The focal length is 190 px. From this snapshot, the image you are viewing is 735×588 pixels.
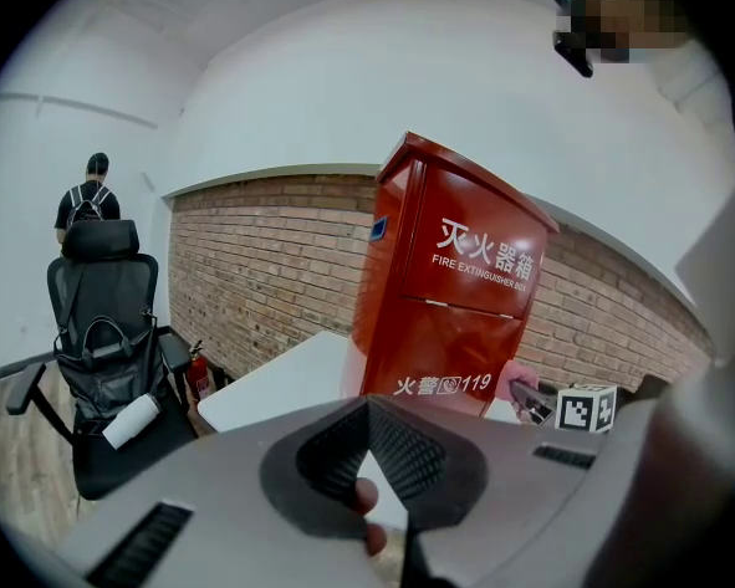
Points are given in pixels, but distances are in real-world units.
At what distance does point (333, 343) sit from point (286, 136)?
3.100ft

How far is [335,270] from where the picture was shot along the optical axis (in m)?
0.81

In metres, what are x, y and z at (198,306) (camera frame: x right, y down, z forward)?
(-1.371, 0.086, 1.211)

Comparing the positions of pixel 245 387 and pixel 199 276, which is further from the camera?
pixel 199 276

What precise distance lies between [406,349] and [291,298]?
0.77 m

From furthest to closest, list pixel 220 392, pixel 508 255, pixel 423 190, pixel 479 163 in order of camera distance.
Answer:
pixel 479 163 → pixel 220 392 → pixel 508 255 → pixel 423 190

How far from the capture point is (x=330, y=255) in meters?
0.81

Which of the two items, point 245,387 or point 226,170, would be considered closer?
point 245,387

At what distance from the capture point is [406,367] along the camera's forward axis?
0.912ft

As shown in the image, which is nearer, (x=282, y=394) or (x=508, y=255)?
(x=508, y=255)

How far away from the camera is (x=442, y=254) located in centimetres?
25.2

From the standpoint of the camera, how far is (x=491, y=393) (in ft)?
1.14

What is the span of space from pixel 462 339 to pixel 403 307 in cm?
12.8

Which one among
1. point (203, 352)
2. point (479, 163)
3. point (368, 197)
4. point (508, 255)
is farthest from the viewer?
point (203, 352)

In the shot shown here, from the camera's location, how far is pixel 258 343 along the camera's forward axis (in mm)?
1019

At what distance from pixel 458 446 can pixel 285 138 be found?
1051 millimetres

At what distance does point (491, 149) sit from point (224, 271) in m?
1.49

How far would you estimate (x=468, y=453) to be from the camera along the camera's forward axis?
0.05m

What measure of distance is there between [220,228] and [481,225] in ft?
4.69

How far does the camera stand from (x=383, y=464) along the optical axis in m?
0.08

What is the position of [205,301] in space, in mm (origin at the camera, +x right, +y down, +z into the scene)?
(-1228, 44, 1163)

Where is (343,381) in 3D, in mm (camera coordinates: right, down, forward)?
(-55, 203, 409)

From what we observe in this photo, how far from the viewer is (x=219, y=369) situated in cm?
111.4
